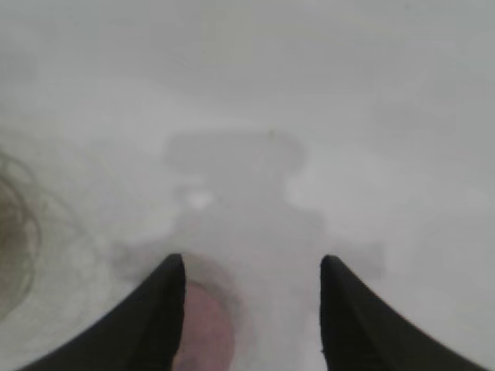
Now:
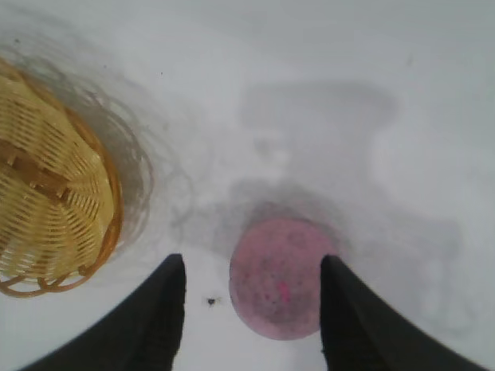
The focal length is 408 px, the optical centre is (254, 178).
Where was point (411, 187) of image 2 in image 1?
[285, 230]
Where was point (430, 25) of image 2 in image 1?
[282, 88]
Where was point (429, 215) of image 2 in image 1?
[303, 254]
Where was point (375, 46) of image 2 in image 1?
[239, 108]
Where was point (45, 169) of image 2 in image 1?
out of view
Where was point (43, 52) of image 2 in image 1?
out of view
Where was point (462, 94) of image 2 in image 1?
[316, 145]
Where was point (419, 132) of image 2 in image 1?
[286, 180]
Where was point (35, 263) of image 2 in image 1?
out of view
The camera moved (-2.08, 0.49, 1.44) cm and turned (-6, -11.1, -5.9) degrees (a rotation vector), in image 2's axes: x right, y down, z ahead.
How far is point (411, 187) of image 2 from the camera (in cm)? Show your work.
Match in image 1: (285, 230)
Lens distortion: small
Without the rotation = (285, 230) rotated by (6, 11.1, 5.9) degrees = (363, 195)
Disparity in x = 363 - 411 = -48 px
Pixels from centre = 363 - 254 = 109 px
Depth = (focal length * move right - pixels from centre * move ahead) / disparity = (408 * (-2.08) - 109 * 1.44) / (-48) = (-848.64 - 156.96) / (-48) = -1005.6 / (-48) = 20.9 cm
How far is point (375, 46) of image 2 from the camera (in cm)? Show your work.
Match in image 1: (239, 108)
Lens distortion: small
Without the rotation = (239, 108) rotated by (6, 11.1, 5.9) degrees = (329, 65)
Disparity in x = 329 - 375 = -46 px
Pixels from centre = 329 - 254 = 75 px
Depth = (focal length * move right - pixels from centre * move ahead) / disparity = (408 * (-2.08) - 75 * 1.44) / (-46) = (-848.64 - 108) / (-46) = -956.64 / (-46) = 20.8 cm
